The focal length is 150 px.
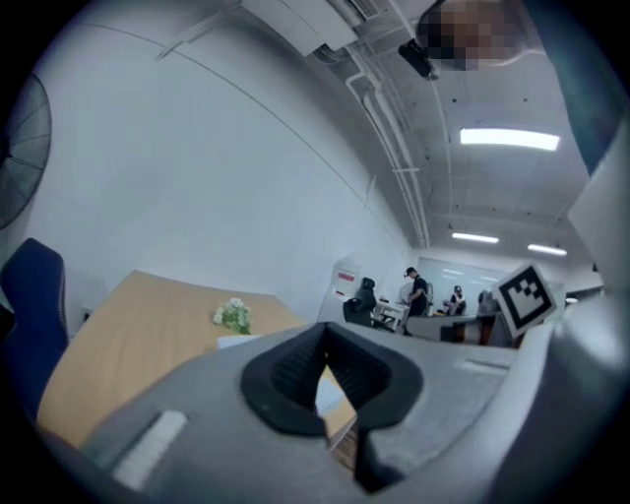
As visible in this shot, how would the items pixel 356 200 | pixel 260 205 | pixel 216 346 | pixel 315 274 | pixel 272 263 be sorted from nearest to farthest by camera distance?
1. pixel 216 346
2. pixel 260 205
3. pixel 272 263
4. pixel 315 274
5. pixel 356 200

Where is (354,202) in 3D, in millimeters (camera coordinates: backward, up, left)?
(-1810, 606, -437)

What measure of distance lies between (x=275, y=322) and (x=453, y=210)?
15.371ft

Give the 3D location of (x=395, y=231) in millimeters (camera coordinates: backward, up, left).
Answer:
(-3055, 399, -1643)

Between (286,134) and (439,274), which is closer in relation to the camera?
(286,134)

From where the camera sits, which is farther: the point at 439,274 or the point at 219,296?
the point at 439,274

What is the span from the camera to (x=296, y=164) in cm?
115.1

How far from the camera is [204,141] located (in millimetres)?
645

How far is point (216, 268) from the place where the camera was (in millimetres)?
837

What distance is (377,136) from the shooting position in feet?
6.480

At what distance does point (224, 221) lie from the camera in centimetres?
84.0

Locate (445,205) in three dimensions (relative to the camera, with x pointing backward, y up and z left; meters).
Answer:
(-3.180, 1.191, -3.321)

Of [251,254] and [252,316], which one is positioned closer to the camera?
[252,316]

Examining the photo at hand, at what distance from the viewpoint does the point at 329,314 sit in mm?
1561

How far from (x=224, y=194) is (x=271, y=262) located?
0.585 m

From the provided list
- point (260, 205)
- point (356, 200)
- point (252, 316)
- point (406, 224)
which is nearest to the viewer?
point (252, 316)

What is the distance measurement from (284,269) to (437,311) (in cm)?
458.7

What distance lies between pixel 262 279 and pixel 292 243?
0.382 m

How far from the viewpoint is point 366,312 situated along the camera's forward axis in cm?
123.1

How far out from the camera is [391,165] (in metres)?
2.606

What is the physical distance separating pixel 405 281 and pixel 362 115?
4.224 m

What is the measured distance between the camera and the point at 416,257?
13.925 ft

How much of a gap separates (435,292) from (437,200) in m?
2.617
